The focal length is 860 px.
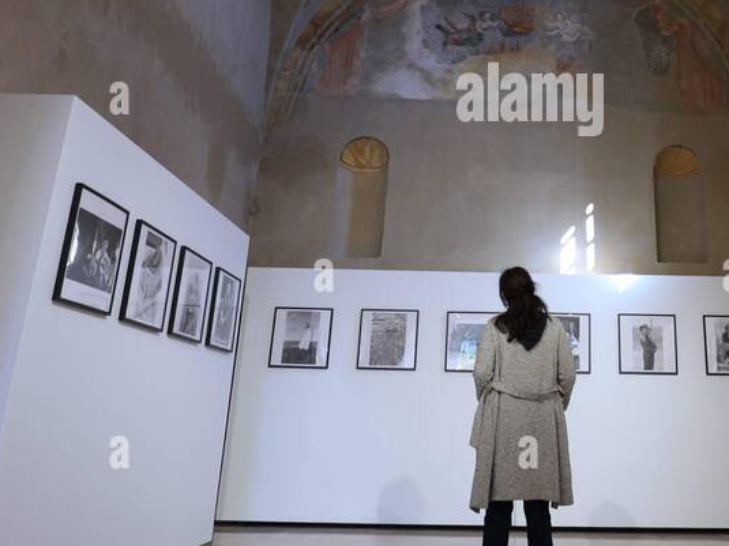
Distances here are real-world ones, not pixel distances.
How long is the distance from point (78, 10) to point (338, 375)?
19.0 ft

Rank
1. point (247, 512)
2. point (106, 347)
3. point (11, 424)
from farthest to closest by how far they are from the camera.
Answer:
point (247, 512)
point (106, 347)
point (11, 424)

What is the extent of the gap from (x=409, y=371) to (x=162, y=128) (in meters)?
4.30

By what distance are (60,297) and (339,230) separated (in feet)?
24.9

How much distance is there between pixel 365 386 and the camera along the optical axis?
11.4m

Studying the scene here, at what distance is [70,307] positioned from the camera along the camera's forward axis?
578 centimetres

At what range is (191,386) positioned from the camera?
8.42 m

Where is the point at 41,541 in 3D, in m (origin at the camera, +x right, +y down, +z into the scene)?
(-1.79, 1.50, 5.64)

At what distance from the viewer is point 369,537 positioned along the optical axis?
1004 cm

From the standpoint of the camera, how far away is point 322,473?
11.3 meters

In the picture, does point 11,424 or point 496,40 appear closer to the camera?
point 11,424

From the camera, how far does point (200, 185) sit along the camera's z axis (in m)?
10.7

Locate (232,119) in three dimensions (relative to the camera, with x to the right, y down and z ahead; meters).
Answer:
(-1.69, -2.07, 11.73)

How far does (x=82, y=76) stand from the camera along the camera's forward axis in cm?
737

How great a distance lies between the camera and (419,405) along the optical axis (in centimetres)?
1123

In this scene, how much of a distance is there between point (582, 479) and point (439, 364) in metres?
2.29

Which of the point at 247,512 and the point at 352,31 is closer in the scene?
the point at 247,512

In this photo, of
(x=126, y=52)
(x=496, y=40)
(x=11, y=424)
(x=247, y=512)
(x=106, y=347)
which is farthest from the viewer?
(x=496, y=40)

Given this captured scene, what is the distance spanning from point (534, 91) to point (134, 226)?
819 cm

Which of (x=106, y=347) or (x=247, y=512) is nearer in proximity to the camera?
(x=106, y=347)

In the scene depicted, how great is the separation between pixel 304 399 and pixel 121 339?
16.3 ft

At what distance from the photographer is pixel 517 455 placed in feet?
18.1

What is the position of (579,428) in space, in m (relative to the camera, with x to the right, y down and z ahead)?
(2.74, 1.95, 10.80)
